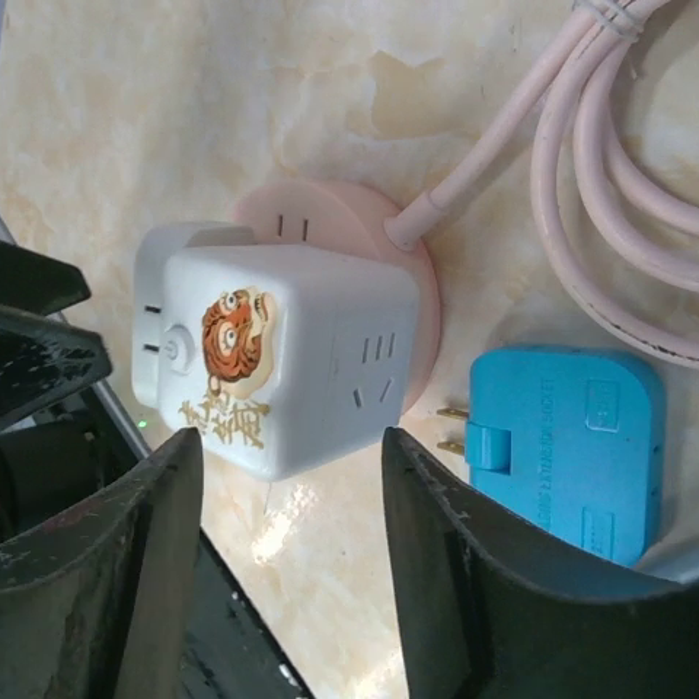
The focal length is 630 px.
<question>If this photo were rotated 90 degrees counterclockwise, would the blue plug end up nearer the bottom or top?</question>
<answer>top</answer>
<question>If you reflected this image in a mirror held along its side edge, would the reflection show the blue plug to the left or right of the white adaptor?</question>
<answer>left</answer>
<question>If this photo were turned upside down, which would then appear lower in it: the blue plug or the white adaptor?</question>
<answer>the white adaptor</answer>
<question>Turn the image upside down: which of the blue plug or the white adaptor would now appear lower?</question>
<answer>the white adaptor</answer>
